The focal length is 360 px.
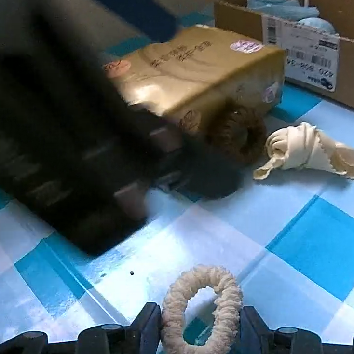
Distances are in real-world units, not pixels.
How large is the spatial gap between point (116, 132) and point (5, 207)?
0.212 meters

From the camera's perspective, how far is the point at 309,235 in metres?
0.203

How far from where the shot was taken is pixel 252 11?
0.304m

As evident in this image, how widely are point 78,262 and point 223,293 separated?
0.102 m

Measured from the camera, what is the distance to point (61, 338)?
17.2 centimetres

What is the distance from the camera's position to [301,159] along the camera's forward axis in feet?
0.747

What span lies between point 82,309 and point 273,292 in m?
0.105

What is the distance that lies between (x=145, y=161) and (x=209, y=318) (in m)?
0.120

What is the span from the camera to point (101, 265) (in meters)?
0.205

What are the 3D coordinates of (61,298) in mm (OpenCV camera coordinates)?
(-68, 68, 191)

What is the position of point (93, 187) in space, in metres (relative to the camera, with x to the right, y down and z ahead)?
(-0.015, 0.002, 0.065)

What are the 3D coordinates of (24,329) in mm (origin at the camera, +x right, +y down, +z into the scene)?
(-89, 83, 178)

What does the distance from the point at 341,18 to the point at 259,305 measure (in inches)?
13.81

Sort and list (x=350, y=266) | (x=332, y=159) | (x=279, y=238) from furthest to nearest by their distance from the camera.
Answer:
1. (x=332, y=159)
2. (x=279, y=238)
3. (x=350, y=266)

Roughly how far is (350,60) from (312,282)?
191 mm

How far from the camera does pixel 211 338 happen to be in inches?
5.20

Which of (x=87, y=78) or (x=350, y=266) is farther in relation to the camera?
(x=350, y=266)

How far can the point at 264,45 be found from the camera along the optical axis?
0.260 meters

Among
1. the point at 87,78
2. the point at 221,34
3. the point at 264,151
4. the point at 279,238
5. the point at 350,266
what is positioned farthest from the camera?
the point at 221,34

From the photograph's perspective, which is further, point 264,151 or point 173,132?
point 264,151

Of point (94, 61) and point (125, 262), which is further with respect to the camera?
point (125, 262)

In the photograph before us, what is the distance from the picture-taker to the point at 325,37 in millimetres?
267

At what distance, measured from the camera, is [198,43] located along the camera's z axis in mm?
269
